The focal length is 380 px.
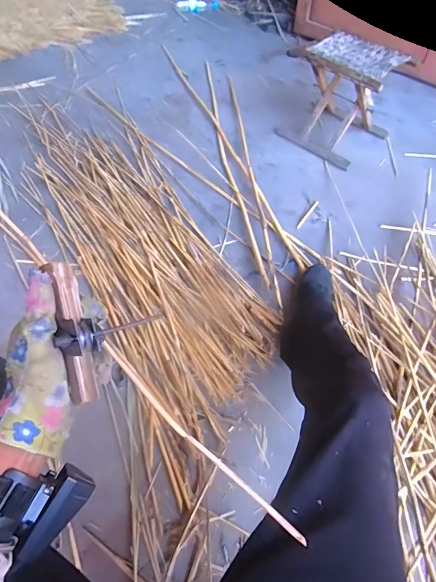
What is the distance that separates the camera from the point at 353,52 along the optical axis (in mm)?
1185

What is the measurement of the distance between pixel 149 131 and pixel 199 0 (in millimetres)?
1152

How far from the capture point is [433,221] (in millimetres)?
1157

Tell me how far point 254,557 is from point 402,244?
0.940m

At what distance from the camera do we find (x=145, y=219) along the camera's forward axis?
1077mm

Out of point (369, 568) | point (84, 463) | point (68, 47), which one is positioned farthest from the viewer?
point (68, 47)

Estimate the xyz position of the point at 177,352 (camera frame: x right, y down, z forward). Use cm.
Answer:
(-9.2, 14.0, 87.0)

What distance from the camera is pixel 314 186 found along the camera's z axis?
1.240m

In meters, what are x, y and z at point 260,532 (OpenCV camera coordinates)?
(0.045, 0.259, 0.408)

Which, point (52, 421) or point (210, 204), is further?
point (210, 204)

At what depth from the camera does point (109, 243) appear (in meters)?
1.038

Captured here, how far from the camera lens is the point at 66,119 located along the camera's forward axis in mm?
1380

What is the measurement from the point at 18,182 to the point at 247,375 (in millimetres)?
957

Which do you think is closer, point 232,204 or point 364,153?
point 232,204

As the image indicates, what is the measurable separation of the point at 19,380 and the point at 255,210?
93.2 cm

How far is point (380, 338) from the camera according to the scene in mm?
896

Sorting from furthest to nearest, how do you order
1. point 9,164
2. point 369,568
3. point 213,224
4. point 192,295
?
1. point 9,164
2. point 213,224
3. point 192,295
4. point 369,568

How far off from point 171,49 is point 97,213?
1071 mm

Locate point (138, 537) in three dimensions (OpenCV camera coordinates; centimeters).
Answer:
(-14.6, 45.1, 69.7)

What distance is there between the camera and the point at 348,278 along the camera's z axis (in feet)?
3.303

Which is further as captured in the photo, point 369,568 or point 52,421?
point 369,568

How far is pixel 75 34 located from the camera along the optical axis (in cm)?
178.1

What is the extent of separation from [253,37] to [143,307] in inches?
61.22
